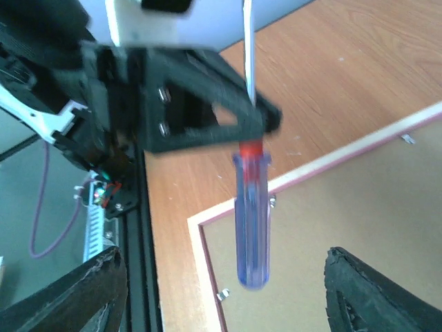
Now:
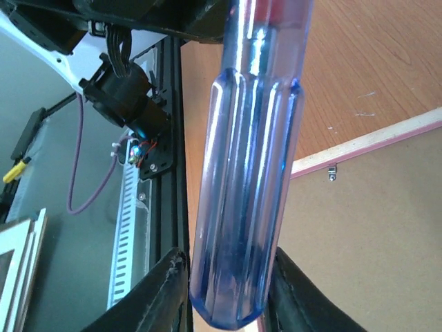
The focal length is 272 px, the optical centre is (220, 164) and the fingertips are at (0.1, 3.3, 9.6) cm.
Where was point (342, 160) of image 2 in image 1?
[280, 191]
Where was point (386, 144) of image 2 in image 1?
[309, 176]
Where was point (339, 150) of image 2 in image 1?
[276, 182]
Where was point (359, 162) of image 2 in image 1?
[291, 191]
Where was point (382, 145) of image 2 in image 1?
[307, 177]
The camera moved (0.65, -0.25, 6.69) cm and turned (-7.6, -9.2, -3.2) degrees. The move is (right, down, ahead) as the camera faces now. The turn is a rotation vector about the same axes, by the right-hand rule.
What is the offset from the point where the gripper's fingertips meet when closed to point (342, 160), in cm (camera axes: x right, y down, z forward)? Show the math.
Same point in image 1: (280, 191)
Lens distortion: small, but the parallax is too slight for a reliable depth
Estimated depth ≈ 29.8 cm
Right of the camera = (x - centre x) × depth / focal length = (342 - 220) × 29.8 / 272 = 13.4 cm
Down from the camera = (y - centre y) × depth / focal length = (160 - 164) × 29.8 / 272 = -0.4 cm
Offset = (right, down, depth) - fingertips = (13.4, -0.4, 29.8) - (0.1, 3.3, 9.6) = (13.3, -3.7, 20.2) cm
If I closed now, would that point be between the fingertips? no
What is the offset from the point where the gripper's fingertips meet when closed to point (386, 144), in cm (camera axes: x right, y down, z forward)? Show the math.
Same point in image 1: (309, 176)
Lens distortion: small, but the parallax is too slight for a reliable depth
Estimated depth ≈ 28.3 cm
Right of the camera ≈ 17.5 cm
Down from the camera ≈ -2.2 cm
Offset = (right, down, depth) - fingertips = (17.5, -2.2, 28.3) - (0.1, 3.3, 9.6) = (17.4, -5.5, 18.7) cm
If I closed now, would that point be between the fingertips? no
